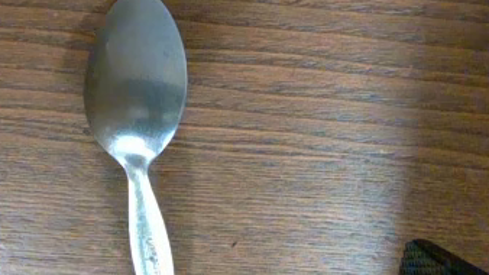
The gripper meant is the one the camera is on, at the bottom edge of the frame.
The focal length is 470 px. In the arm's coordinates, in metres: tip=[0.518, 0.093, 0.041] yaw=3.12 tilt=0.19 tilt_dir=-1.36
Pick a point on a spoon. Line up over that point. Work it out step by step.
Spoon: pixel (136, 67)
Spot straight below the gripper: (192, 173)
Error right in the picture ≈ -0.016 m
Error up in the picture ≈ 0.033 m
Picture right, in the arm's axes = (cos(yaw), sin(yaw)) = (cos(3.12), sin(3.12)) = (-1.000, 0.022)
Picture up, in the arm's axes = (-sin(yaw), cos(yaw)) = (-0.022, -1.000)
Move = error right × picture right + error up × picture up = -0.016 × (-1.000, 0.022) + 0.033 × (-0.022, -1.000) = (0.015, -0.033) m
Goal = tip + move = (0.518, 0.093) + (0.015, -0.033) = (0.533, 0.060) m
Distance to move = √(0.015² + (-0.033)²) = 0.036 m
Lined up already (within 0.02 m)? 0.036 ≥ 0.02, so no
